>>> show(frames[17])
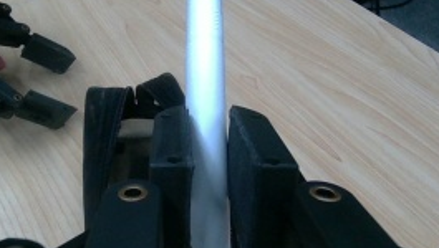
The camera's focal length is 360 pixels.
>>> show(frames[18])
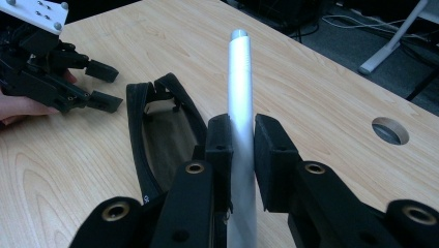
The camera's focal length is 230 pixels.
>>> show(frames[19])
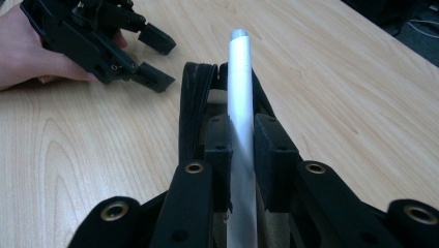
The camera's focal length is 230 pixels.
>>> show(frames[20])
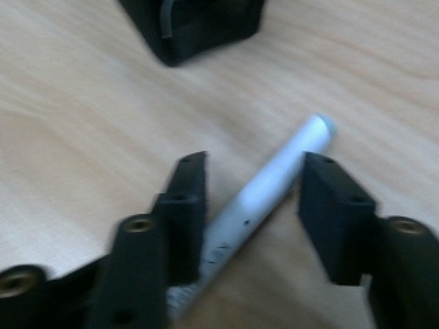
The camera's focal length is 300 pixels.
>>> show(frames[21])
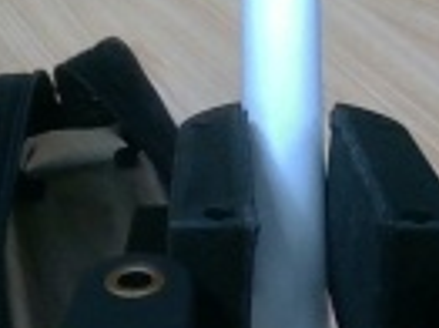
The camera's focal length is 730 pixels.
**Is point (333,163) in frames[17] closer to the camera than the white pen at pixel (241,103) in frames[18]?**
no

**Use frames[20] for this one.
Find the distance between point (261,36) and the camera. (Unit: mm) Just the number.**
147

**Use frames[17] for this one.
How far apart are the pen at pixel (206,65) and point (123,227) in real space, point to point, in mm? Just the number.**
68

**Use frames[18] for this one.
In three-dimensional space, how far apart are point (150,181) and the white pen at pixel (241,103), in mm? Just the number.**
112

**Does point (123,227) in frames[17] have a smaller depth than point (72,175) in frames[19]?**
yes

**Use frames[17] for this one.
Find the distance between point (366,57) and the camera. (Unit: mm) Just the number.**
375

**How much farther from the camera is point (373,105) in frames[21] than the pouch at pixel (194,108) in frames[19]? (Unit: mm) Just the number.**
161

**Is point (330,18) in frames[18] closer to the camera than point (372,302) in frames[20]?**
no

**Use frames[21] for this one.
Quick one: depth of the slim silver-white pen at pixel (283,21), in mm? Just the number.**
114

